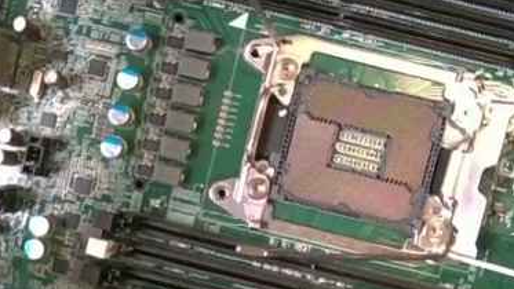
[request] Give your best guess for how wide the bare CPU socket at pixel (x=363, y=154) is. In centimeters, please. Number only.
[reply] 5.8
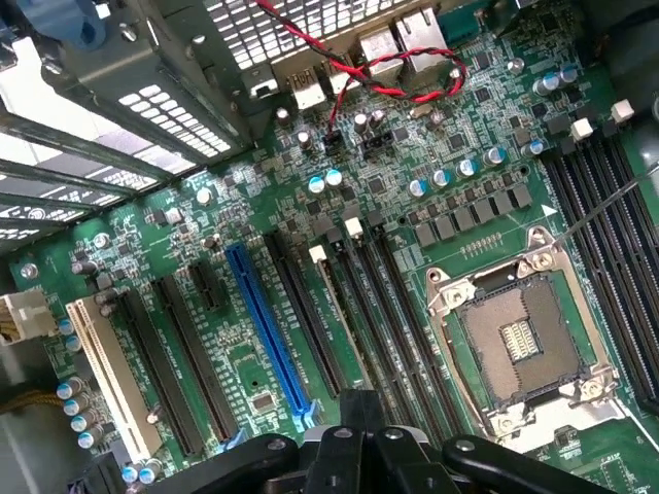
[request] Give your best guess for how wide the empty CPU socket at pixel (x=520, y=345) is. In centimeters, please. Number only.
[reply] 4.9
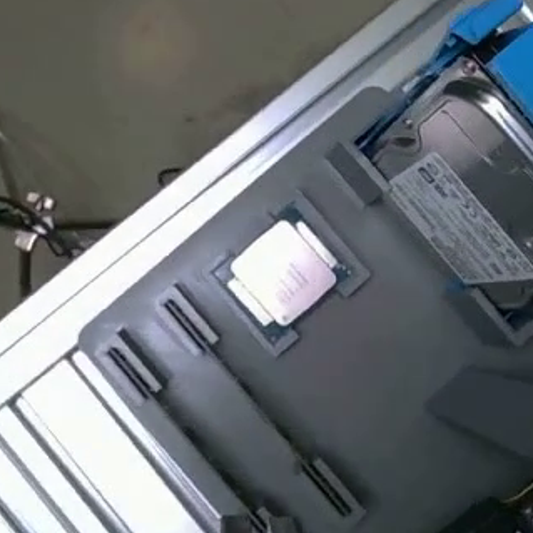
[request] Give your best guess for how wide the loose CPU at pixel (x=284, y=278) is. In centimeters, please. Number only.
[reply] 4.9
